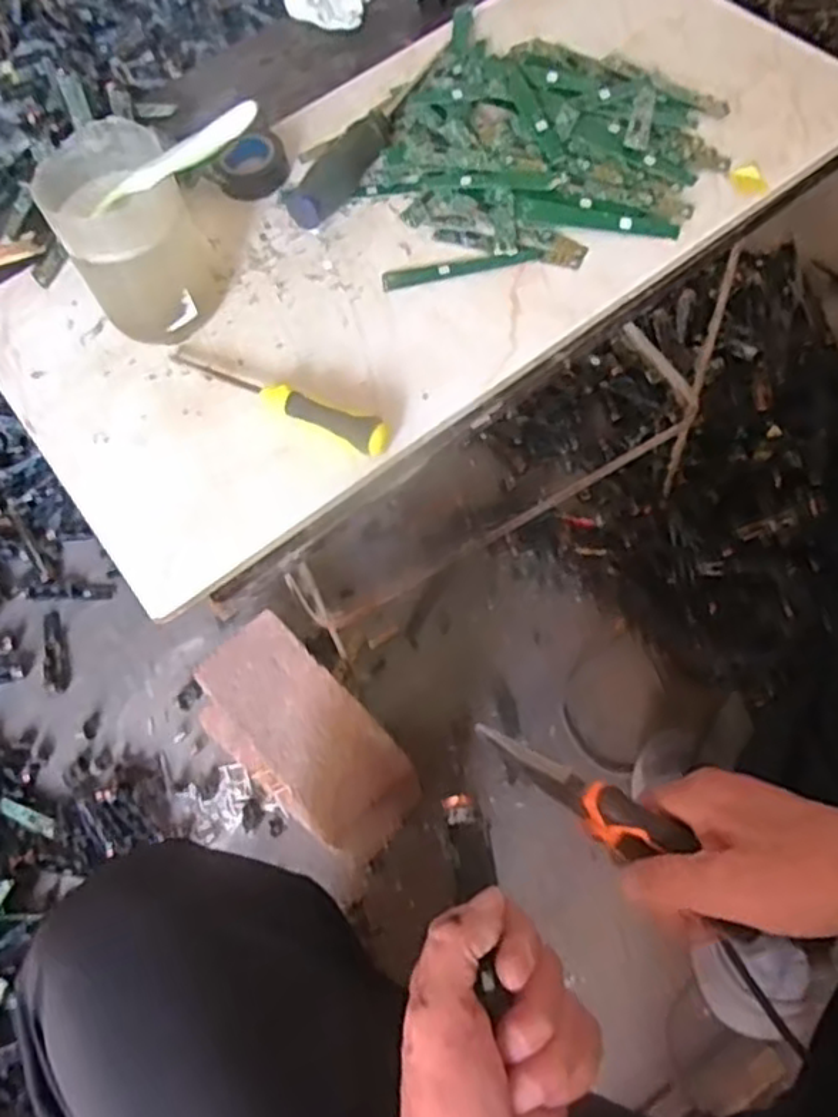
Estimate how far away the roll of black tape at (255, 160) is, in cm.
59.6
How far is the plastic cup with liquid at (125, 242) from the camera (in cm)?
50.6
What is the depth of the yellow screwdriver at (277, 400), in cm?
50.0
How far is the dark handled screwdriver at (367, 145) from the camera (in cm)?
58.8
